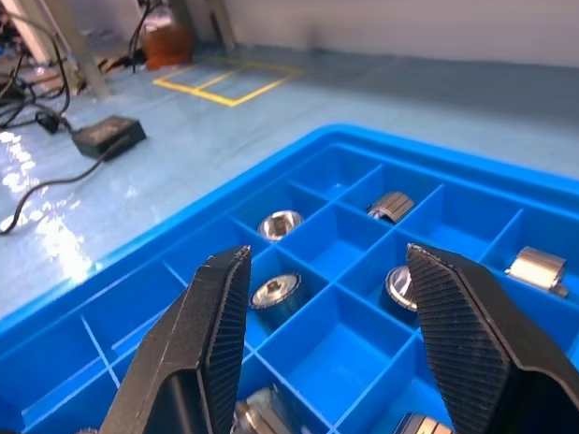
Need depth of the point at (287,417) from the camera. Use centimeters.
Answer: 16 centimeters
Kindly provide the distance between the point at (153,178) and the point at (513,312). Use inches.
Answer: 17 inches
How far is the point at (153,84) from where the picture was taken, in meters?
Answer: 0.77 meters
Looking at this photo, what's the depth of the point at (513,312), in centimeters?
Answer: 7 centimeters
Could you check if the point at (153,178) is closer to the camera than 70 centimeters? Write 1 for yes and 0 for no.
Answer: 1
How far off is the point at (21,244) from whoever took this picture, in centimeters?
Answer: 37 centimeters
